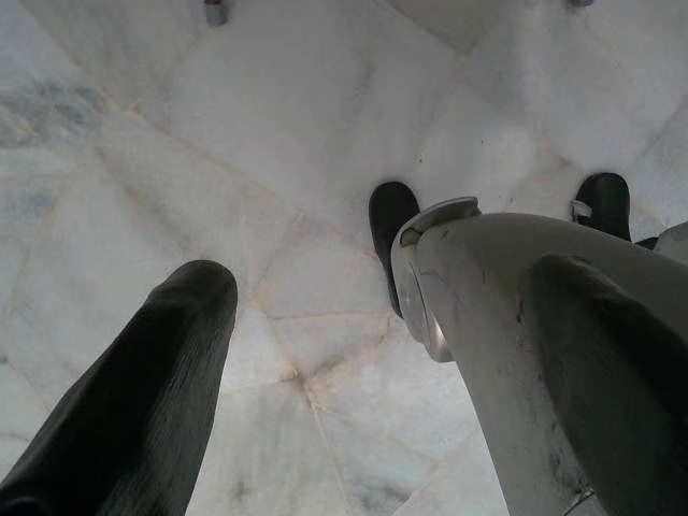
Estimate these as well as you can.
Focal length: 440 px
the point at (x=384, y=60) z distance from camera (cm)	54
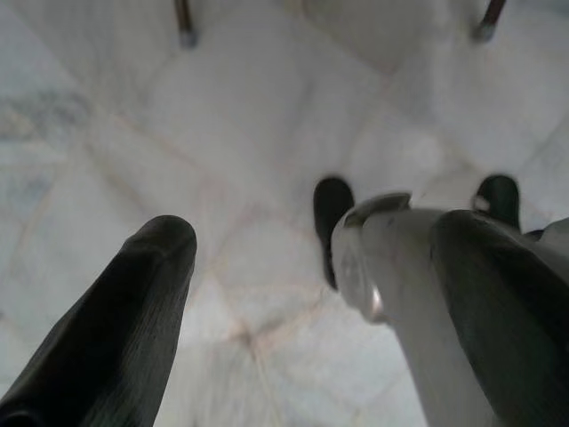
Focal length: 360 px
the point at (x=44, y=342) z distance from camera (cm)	6
